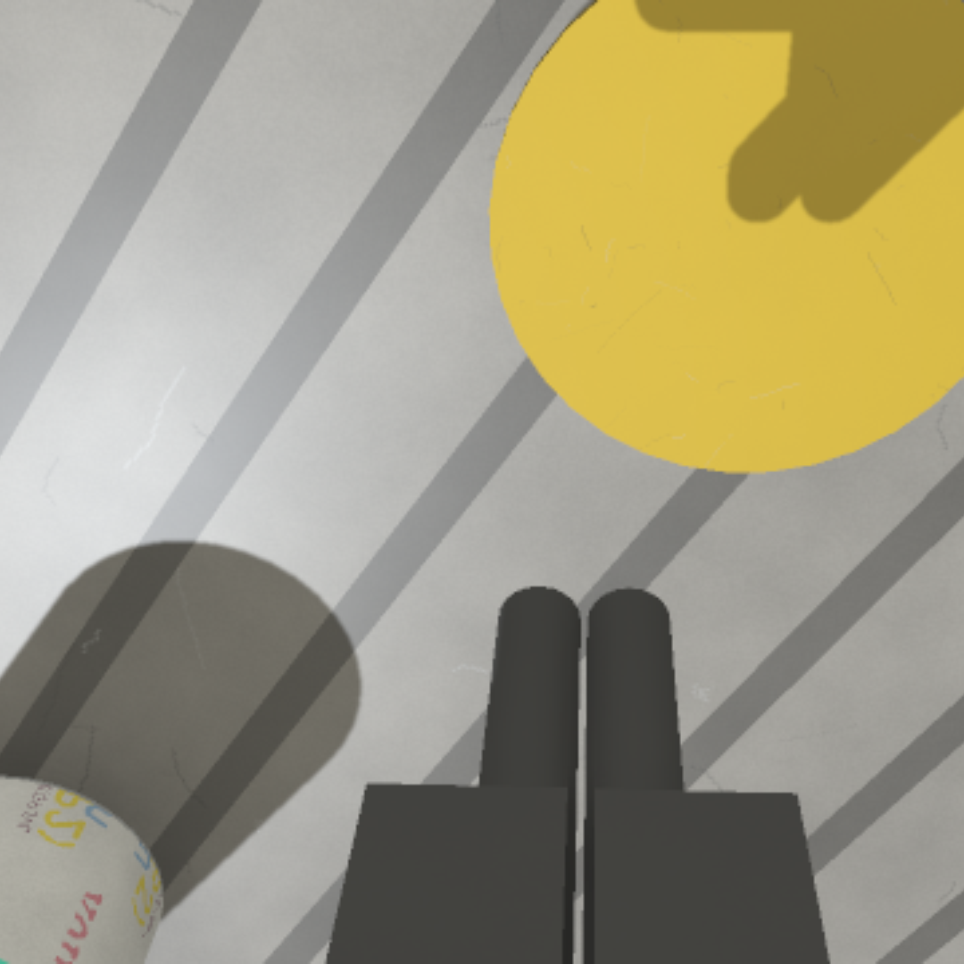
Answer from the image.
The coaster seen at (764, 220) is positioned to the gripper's right.
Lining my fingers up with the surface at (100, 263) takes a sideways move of 3.6 inches to the left.
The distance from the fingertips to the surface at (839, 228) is 3.8 inches.
